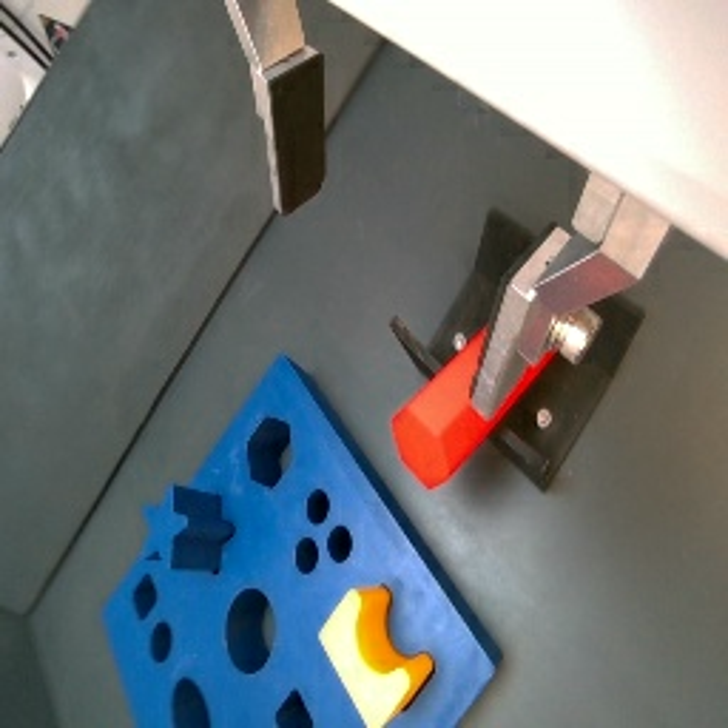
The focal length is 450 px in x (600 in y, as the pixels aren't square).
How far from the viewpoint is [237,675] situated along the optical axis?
314mm

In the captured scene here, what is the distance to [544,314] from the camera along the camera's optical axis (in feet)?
0.35

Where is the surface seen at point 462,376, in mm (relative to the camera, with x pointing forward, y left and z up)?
(247, -59, -4)

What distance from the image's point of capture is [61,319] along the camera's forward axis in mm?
430

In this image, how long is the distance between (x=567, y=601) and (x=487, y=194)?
0.25 metres

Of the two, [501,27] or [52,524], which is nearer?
[501,27]

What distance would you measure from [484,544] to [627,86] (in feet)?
0.96

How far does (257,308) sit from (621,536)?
342mm

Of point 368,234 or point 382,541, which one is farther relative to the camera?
point 368,234

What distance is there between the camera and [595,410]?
31.1cm

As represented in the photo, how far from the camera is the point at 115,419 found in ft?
1.51

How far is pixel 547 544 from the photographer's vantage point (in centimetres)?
30.4

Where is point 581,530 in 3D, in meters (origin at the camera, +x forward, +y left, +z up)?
(0.298, -0.152, -0.083)

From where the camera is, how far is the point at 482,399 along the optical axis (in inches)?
5.23

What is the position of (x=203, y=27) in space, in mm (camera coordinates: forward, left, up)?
(417, 144, 242)

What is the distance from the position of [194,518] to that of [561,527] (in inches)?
9.97

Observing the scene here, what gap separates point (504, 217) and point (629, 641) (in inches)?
8.96

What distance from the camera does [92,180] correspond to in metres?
0.42

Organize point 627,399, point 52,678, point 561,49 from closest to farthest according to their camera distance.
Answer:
point 561,49
point 627,399
point 52,678

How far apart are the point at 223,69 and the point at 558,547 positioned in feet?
1.40

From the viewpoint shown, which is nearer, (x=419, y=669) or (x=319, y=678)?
(x=419, y=669)

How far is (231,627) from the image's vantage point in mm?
334

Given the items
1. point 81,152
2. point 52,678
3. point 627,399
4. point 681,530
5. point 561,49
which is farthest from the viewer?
point 52,678
